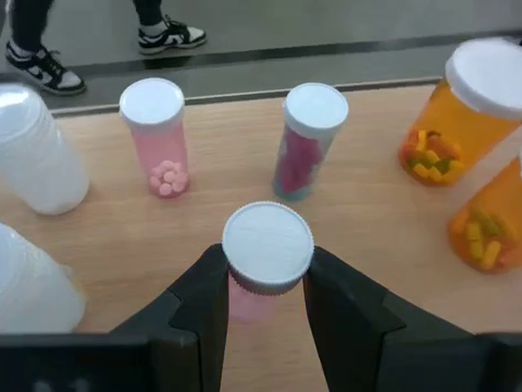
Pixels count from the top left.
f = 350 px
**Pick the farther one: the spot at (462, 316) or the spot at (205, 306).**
the spot at (462, 316)

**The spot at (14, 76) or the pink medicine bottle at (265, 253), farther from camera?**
the spot at (14, 76)

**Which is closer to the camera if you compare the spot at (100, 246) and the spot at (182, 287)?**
the spot at (182, 287)

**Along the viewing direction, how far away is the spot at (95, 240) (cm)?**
approximately 17.1 cm

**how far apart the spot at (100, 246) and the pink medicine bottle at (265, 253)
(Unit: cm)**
approximately 11.3 cm

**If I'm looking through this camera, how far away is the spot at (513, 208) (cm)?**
approximately 15.2 cm

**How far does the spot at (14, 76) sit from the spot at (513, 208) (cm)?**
approximately 188.5 cm

